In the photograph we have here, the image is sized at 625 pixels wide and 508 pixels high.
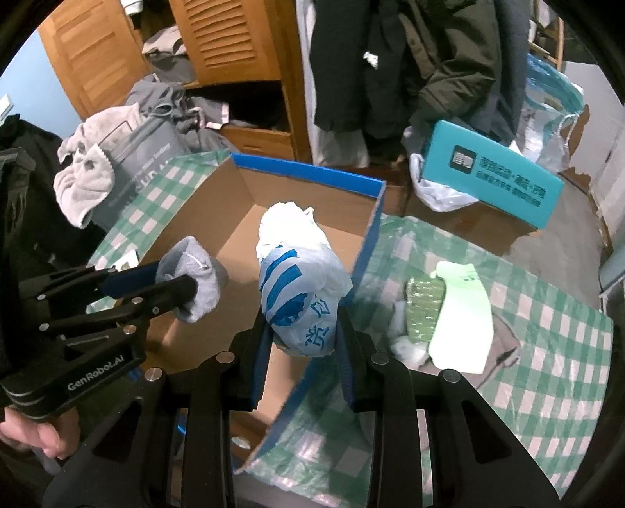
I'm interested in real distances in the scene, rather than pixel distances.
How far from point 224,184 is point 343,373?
0.320 m

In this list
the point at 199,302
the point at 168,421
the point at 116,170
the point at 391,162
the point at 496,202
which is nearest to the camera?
the point at 168,421

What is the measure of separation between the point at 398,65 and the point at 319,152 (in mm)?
402

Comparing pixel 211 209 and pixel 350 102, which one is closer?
pixel 211 209

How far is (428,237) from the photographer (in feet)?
1.030

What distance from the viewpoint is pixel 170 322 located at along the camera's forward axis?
1.021 feet

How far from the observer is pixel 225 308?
1.048 feet

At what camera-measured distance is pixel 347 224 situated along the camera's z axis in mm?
332

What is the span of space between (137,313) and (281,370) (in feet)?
0.668

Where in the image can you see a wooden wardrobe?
(219, 39)

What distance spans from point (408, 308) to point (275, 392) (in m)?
0.182

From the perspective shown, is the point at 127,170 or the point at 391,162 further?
the point at 391,162

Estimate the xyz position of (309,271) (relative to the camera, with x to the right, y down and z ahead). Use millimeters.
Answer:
(3, 8, 101)

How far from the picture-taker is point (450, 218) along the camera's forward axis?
20.29 inches

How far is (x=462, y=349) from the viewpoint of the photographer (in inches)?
7.73

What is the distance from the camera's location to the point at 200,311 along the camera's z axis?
0.159 metres

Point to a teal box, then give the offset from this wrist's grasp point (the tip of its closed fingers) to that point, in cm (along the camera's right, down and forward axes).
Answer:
(492, 176), offset (39.1, -19.4, 23.5)

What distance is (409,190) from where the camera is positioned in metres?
0.648

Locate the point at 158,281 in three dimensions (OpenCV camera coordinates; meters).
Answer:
(-0.106, 0.021, 0.154)
